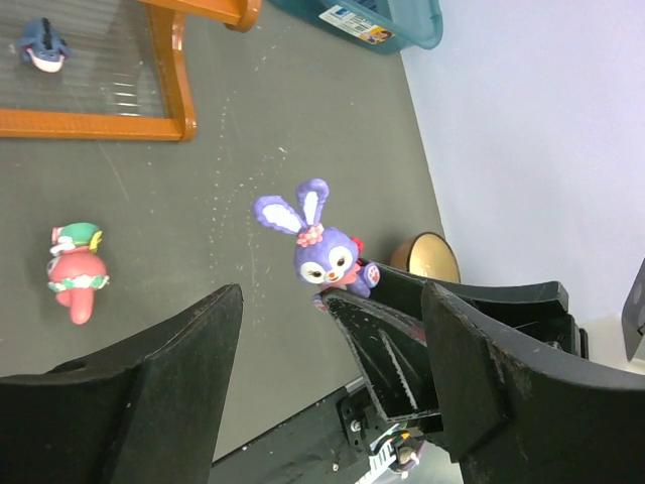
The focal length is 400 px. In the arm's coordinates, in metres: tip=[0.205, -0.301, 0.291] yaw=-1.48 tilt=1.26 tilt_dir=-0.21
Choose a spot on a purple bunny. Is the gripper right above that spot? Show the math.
Purple bunny: at (326, 261)
Going straight down, the gripper lands at: (121, 325)
Gap right in the picture ≈ 0.034 m
Gap up in the picture ≈ 0.024 m
Picture right, in the arm's axes = (cos(yaw), sin(yaw)) = (cos(-1.48), sin(-1.48)) = (0.091, -0.996)
Picture up, in the arm's axes = (-sin(yaw), cos(yaw)) = (0.996, 0.091)
Move = gap right × picture right + gap up × picture up = 0.034 × (0.091, -0.996) + 0.024 × (0.996, 0.091) = (0.027, -0.032) m
Goal = tip + move = (0.205, -0.301) + (0.027, -0.032) = (0.232, -0.333) m
Length of the move = √(0.027² + (-0.032)²) = 0.042 m
Lined up (within 0.02 m)? 0.042 ≥ 0.02, so no
